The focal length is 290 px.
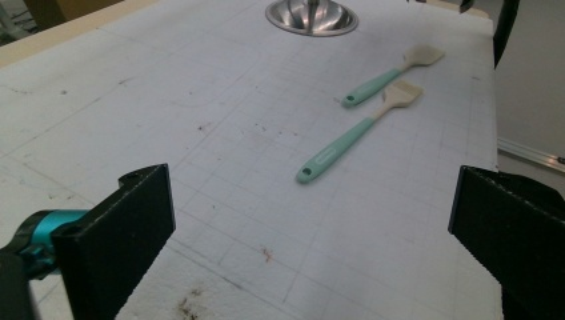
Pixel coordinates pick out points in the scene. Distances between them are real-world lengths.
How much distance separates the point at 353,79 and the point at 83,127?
0.288 metres

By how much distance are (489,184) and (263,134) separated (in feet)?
0.691

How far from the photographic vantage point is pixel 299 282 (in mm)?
182

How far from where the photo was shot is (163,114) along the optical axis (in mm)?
282

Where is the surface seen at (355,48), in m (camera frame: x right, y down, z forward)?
(0.100, -0.154, 0.400)

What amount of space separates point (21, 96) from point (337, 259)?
13.22 inches

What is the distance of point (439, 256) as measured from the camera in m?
0.199

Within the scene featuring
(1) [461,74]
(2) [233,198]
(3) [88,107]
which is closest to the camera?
(2) [233,198]

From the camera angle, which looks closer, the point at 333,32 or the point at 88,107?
the point at 88,107

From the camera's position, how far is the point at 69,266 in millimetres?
57

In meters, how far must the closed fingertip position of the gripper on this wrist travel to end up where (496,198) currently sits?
0.060

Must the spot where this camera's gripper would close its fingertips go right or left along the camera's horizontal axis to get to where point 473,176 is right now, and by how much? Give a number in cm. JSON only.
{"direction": "right", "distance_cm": 4.5}

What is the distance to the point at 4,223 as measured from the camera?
195 mm

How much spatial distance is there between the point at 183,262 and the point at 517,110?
4.470 ft

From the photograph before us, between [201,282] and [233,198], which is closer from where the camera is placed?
[201,282]

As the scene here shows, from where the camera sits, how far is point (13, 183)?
217 millimetres

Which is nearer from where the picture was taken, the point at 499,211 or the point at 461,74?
the point at 499,211

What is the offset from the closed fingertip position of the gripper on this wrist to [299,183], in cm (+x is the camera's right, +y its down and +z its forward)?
(0.4, 1.2, 12.1)

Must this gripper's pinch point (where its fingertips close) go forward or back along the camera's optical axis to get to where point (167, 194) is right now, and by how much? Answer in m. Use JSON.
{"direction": "back", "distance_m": 0.023}

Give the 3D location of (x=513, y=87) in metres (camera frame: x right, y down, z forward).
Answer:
(0.854, -0.268, 1.061)

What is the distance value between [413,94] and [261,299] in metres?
0.270

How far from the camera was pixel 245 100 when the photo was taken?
0.304 meters

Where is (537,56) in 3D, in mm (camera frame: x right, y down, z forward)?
(863, -349, 972)

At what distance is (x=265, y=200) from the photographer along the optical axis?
0.221m

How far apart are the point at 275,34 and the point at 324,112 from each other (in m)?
0.182

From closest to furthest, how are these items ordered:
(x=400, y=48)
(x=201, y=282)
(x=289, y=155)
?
1. (x=201, y=282)
2. (x=289, y=155)
3. (x=400, y=48)

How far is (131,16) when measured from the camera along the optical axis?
42.2 centimetres
